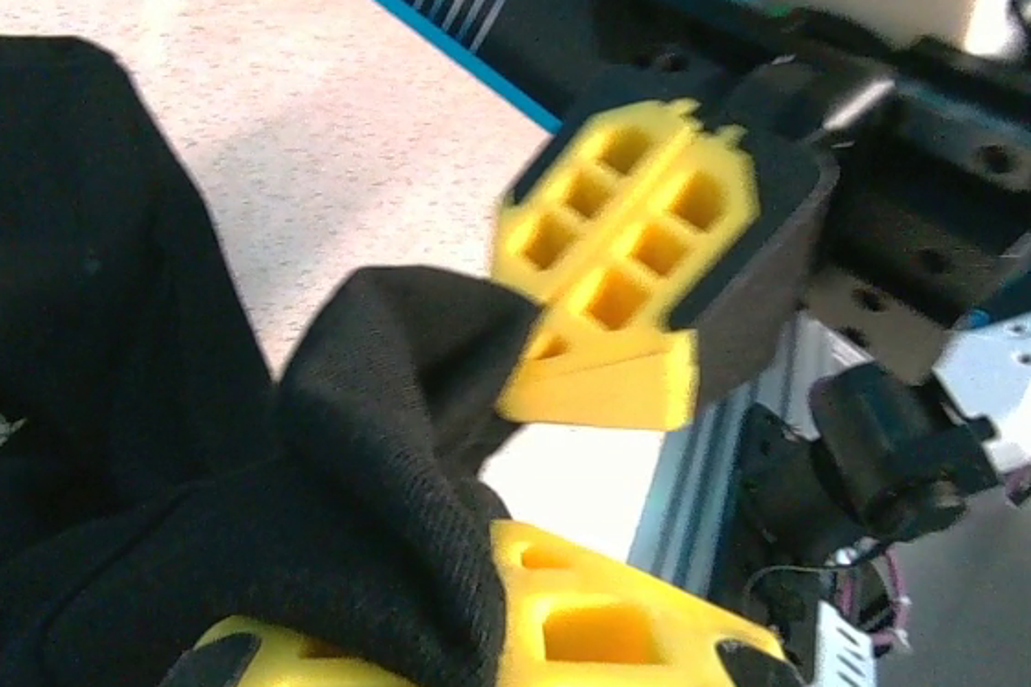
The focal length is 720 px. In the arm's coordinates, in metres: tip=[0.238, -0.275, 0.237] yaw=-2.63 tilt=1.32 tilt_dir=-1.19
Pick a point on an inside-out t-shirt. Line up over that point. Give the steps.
Inside-out t-shirt: pixel (54, 281)
Where the gripper would land: below the picture
Gap right in the picture ≈ -0.111 m
Gap up in the picture ≈ 0.172 m
Picture right, in the arm's axes = (cos(yaw), sin(yaw)) = (cos(-2.63), sin(-2.63)) = (-0.872, -0.490)
Picture up, in the arm's axes = (-sin(yaw), cos(yaw)) = (0.490, -0.872)
Move = gap right × picture right + gap up × picture up = -0.111 × (-0.872, -0.490) + 0.172 × (0.490, -0.872) = (0.181, -0.096) m
Target = tip + move = (0.238, -0.275) + (0.181, -0.096) = (0.419, -0.371) m
Distance to move = √(0.181² + (-0.096)²) = 0.205 m
Lined up already (within 0.02 m)? 0.205 ≥ 0.02, so no
